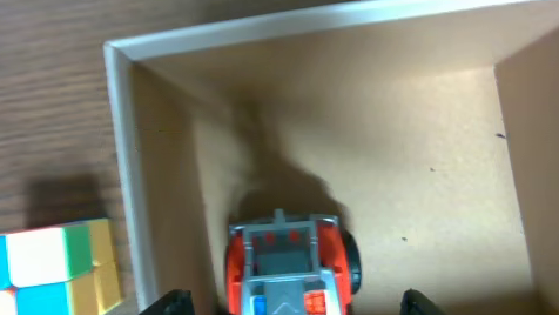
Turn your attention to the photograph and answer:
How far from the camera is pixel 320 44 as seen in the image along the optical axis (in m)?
0.148

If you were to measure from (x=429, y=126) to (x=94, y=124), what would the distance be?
0.644 ft

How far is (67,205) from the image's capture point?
0.732ft

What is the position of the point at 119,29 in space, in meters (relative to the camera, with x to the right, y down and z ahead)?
(-0.096, -0.076, 0.233)

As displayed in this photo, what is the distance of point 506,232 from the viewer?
213 millimetres

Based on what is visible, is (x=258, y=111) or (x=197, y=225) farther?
(x=258, y=111)

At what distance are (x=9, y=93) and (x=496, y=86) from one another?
0.945 ft

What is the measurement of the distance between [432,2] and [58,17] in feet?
0.705

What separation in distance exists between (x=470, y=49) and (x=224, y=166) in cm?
14.0

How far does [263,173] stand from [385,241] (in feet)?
0.263

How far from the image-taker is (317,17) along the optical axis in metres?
0.132

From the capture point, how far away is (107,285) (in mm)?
202

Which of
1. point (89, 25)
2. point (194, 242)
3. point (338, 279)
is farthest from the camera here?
point (89, 25)

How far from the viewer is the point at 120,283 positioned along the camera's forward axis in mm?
218

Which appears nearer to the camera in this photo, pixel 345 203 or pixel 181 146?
pixel 181 146

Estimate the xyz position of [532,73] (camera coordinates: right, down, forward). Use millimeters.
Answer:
(125, -41, 186)

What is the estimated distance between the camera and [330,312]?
0.499ft

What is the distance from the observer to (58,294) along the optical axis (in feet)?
0.552

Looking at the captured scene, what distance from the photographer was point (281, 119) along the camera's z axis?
0.223 m

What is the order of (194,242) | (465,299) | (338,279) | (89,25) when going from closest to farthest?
(338,279)
(194,242)
(465,299)
(89,25)

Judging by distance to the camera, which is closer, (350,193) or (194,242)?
(194,242)

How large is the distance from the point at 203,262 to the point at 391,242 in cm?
10.6

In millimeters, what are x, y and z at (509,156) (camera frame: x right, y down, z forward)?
(134, 0, 218)
